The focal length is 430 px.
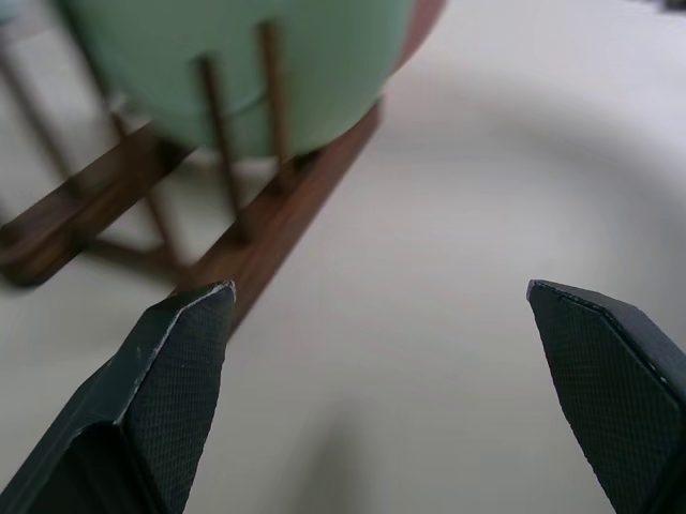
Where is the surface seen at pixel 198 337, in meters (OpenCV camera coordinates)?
(-0.028, 0.015, 0.081)

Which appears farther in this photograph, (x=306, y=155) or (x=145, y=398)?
(x=306, y=155)

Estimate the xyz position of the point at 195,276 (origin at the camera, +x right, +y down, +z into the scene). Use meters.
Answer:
(-0.061, 0.007, 0.176)

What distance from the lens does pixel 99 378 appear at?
62 millimetres

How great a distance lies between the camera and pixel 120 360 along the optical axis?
0.211ft

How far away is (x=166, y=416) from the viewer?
66mm

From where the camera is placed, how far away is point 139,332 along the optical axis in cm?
7.0

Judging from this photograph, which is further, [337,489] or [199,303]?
[337,489]

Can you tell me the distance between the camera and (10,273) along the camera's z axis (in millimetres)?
190

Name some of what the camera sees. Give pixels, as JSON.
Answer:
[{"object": "green plate", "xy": [247, 53]}]

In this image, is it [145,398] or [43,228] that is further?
[43,228]

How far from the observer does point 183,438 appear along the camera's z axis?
0.07 metres

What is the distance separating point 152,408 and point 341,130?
0.17 meters

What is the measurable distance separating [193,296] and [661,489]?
8.4 cm

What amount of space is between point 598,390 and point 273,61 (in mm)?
144

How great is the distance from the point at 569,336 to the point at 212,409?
74mm

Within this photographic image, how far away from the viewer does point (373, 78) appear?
18.2 cm

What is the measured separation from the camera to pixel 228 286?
0.10 metres
